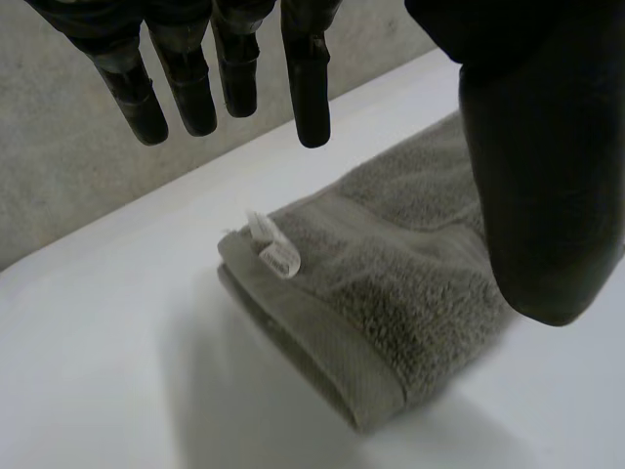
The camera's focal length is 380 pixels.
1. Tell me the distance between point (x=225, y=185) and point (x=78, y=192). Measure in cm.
Around 23.1 cm.
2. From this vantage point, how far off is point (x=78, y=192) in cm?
It's about 56.7 cm away.
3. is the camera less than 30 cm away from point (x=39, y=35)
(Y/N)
N
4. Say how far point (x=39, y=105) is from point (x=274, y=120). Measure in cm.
Approximately 34.2 cm.
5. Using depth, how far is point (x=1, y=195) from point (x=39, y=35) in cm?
Estimated: 22.1 cm.
